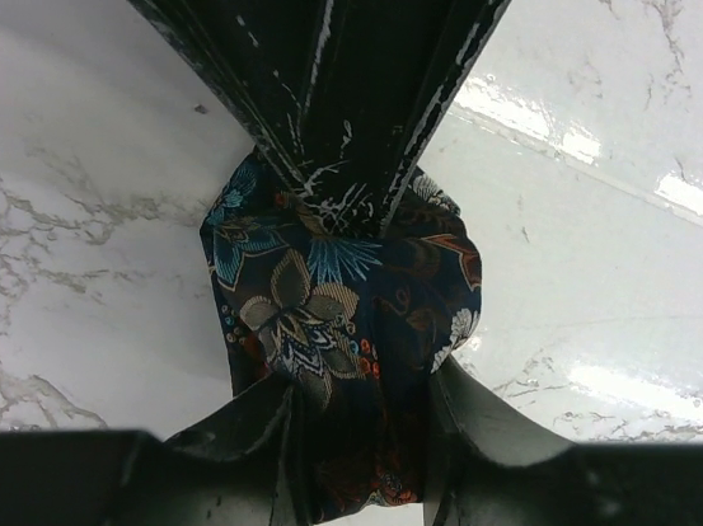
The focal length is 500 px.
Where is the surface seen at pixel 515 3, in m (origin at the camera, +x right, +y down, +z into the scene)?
(0.050, -0.079, 0.151)

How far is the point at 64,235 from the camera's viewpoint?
15.2 centimetres

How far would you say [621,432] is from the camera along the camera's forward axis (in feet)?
0.637

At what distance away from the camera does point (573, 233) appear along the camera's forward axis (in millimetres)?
171

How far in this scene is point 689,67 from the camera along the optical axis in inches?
6.38

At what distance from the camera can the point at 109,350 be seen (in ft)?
0.529

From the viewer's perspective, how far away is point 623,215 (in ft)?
0.563

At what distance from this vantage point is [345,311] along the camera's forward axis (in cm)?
10.2

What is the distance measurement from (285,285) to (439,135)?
81 millimetres

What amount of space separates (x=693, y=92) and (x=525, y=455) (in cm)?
16.2

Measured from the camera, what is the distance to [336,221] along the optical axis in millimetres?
111

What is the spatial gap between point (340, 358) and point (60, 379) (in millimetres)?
110

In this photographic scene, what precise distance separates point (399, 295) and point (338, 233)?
0.068ft

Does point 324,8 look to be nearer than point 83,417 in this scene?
Yes

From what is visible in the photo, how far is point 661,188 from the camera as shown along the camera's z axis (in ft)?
0.561

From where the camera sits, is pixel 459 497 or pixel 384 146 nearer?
pixel 459 497

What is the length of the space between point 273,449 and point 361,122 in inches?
2.36

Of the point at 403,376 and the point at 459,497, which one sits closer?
the point at 459,497

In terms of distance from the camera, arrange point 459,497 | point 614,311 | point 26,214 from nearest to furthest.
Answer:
point 459,497 → point 26,214 → point 614,311

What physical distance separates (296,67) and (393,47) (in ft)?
0.056

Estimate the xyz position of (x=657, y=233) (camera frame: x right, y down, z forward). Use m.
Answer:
(0.111, -0.011, 0.175)

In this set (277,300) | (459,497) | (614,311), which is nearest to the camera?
(459,497)

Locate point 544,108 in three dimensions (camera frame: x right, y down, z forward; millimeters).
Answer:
(63, -50, 160)
